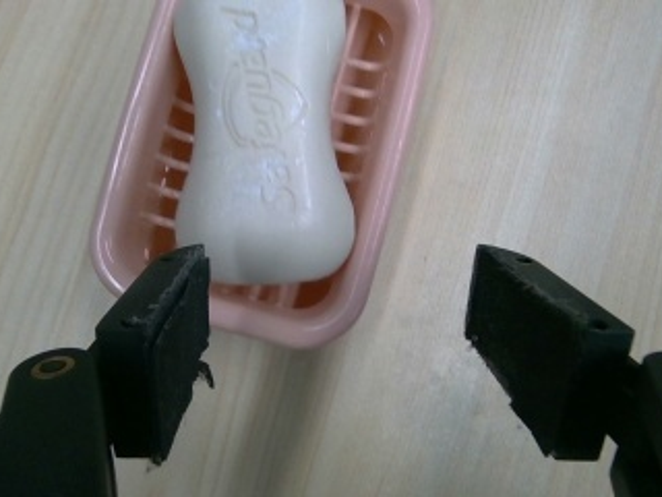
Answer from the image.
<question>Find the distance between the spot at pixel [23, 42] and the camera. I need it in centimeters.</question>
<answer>It's roughly 16.0 centimeters from the lens.</answer>
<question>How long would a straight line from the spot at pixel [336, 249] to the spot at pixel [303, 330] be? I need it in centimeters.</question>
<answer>About 2.6 centimeters, straight-line.</answer>
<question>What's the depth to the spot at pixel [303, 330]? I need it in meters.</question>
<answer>Its depth is about 0.129 meters.</answer>
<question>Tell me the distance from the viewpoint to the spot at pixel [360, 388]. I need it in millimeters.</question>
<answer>The spot at pixel [360, 388] sits about 162 millimeters away.</answer>
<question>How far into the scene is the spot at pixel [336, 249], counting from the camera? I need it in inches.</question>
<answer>Around 4.8 inches.</answer>
